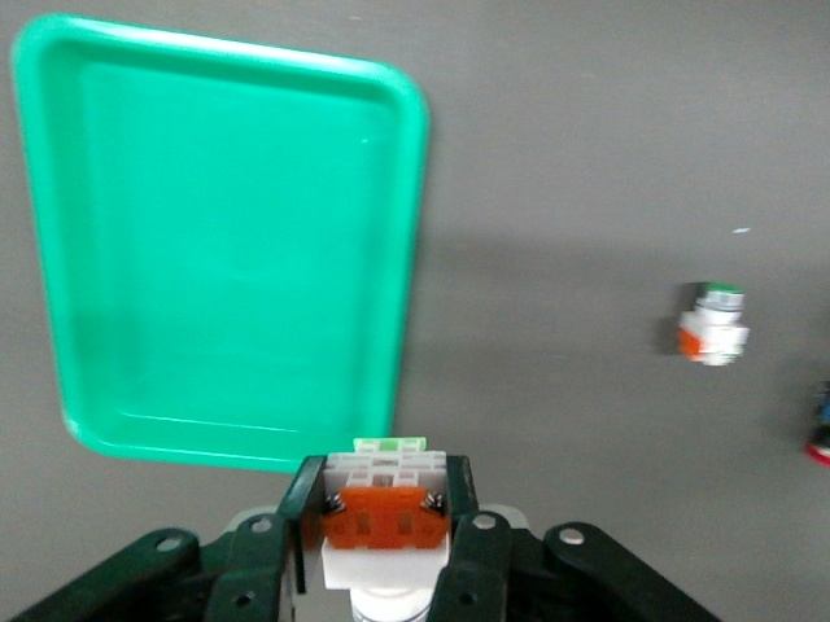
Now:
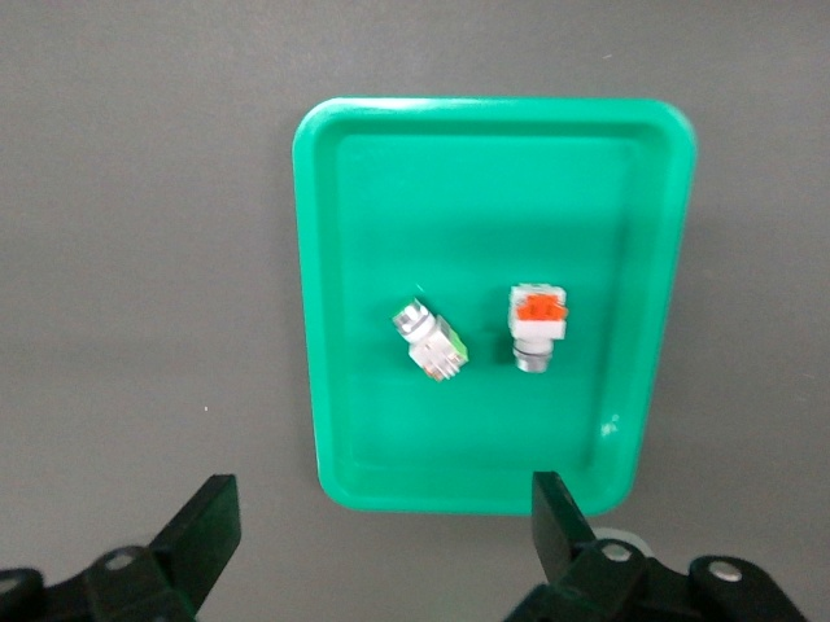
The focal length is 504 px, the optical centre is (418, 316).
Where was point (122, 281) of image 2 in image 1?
out of view
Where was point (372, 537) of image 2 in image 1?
[140, 489]
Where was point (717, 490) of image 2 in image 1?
[479, 463]
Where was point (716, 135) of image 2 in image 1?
[463, 111]
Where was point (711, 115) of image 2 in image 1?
[457, 91]
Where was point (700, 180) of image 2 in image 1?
[450, 154]
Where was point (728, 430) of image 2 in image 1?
[486, 405]
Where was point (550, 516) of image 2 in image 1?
on the gripper
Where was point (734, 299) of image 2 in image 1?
[487, 276]
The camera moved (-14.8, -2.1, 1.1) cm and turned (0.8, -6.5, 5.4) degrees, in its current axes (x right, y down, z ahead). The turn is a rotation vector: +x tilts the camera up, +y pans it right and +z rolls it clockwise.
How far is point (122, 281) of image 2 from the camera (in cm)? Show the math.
Same point in image 1: out of view, so can't triangulate
Depth by eye ≈ 39.7 cm
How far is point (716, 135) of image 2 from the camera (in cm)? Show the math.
Same point in image 1: (463, 111)
Lens distortion: small
With the camera's turn undone = (463, 111) rotated by (-0.8, 6.5, -5.4) degrees = (501, 110)
Disparity in x = 501 - 716 = -215 px
Pixels from centre = 501 - 418 = 83 px
Depth = (focal length × move right - pixels from centre × move ahead) / disparity = (504 × (-14.8) - 83 × 1.1) / (-215) = (-7459.2 - 91.3) / (-215) = -7550.5 / (-215) = 35.1 cm
